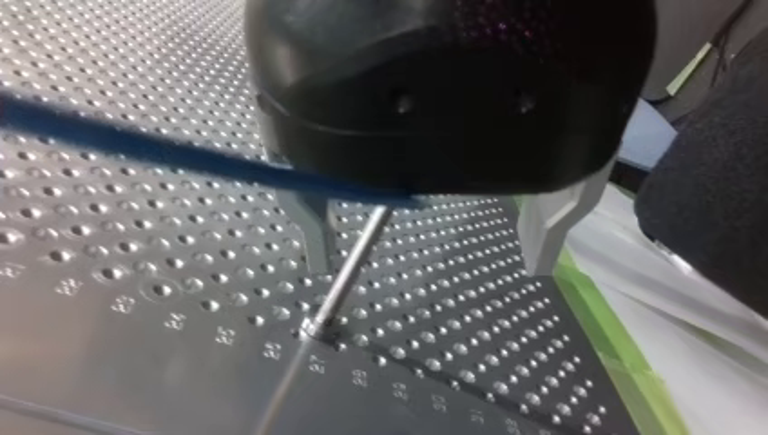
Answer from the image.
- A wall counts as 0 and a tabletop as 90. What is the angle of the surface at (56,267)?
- 87°.
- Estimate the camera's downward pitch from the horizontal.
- 22°.
